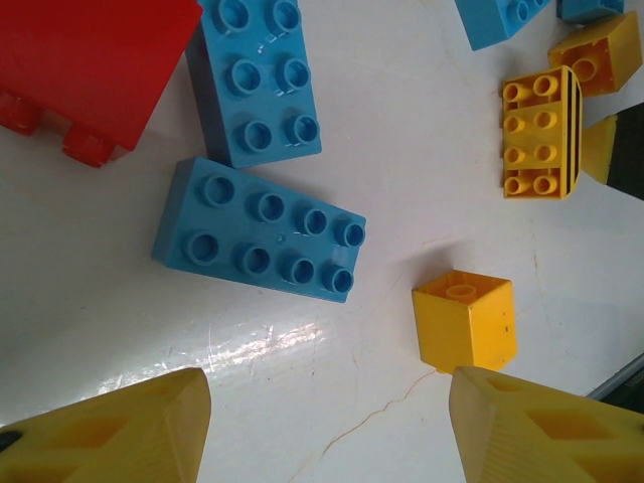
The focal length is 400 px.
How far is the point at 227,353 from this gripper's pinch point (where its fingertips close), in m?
0.055

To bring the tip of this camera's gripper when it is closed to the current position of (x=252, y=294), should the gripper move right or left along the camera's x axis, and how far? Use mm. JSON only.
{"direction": "left", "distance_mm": 26}

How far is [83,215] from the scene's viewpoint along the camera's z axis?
0.357ft

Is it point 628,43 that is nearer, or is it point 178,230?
point 178,230

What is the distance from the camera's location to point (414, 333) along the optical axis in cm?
18.9

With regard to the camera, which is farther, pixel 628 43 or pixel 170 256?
pixel 628 43

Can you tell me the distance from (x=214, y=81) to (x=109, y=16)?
3.0 centimetres

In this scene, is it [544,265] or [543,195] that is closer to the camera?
[543,195]

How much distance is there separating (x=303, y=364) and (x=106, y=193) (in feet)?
0.305

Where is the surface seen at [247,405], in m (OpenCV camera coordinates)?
(-0.027, 0.059, 0.143)

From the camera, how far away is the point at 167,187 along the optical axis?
12.1 centimetres

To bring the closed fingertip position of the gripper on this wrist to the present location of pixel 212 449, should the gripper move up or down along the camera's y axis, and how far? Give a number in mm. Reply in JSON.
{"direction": "down", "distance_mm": 38}

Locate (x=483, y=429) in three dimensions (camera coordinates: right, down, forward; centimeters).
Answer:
(3.1, 3.6, 7.5)

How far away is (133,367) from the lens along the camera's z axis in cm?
12.0

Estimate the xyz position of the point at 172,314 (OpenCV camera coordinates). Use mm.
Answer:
(-48, 23, 125)

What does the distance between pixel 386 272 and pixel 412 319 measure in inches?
1.17

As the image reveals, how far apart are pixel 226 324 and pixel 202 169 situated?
2.19 inches

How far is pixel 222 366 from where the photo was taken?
0.136 metres

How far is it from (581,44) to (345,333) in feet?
0.663

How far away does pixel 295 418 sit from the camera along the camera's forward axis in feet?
0.510

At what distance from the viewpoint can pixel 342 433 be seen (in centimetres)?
17.0

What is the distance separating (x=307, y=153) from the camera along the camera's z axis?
4.94 inches

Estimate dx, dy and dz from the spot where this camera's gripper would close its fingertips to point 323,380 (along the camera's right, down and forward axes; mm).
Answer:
(-1, 22, 68)

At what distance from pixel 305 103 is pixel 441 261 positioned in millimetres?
111

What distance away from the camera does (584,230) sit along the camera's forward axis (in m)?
0.280

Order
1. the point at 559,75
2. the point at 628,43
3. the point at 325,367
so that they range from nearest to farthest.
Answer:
the point at 325,367 < the point at 559,75 < the point at 628,43

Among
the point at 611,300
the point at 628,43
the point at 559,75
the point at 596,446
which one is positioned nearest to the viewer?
the point at 596,446
